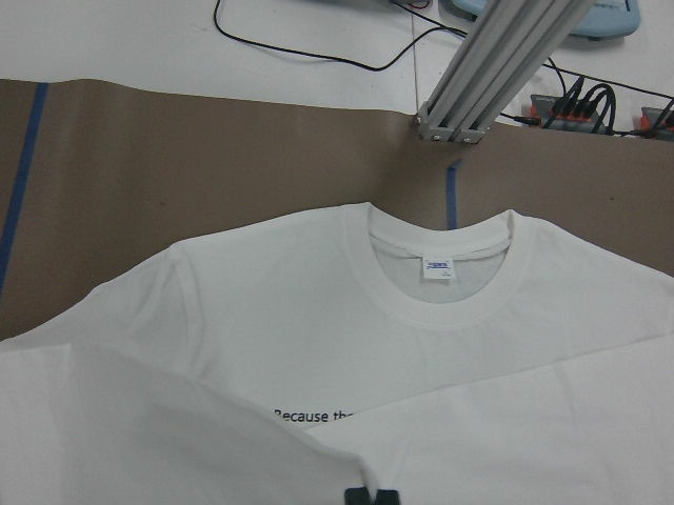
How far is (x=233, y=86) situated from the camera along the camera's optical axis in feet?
2.01

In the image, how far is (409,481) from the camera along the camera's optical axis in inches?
15.87

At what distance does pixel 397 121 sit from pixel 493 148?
108mm

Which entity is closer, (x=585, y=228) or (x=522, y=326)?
(x=522, y=326)

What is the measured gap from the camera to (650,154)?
0.56 meters

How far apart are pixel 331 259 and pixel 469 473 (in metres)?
0.22

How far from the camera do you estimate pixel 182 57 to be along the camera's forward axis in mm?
612

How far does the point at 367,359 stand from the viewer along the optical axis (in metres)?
0.43

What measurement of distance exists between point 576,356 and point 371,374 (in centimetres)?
20.3

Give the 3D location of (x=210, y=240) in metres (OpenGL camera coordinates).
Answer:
(-0.114, 0.013, -0.437)

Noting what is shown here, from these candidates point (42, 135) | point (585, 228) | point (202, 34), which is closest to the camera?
point (42, 135)

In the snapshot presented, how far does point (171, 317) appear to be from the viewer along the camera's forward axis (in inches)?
16.12

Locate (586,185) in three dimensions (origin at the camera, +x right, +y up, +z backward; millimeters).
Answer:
(269, 75, -529)

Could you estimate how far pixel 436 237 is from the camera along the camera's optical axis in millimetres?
479

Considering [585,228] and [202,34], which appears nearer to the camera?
[585,228]

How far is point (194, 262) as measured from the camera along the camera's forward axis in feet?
1.40

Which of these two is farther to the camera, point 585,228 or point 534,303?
point 585,228

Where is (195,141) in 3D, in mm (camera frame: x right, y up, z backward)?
(-135, 108, -465)

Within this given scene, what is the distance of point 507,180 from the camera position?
1.686 ft

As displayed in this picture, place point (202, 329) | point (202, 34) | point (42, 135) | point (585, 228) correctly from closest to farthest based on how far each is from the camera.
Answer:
point (202, 329)
point (42, 135)
point (585, 228)
point (202, 34)

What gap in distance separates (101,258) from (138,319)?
0.06 metres

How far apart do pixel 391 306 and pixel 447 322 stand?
0.179 ft

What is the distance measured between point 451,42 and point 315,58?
0.655 feet
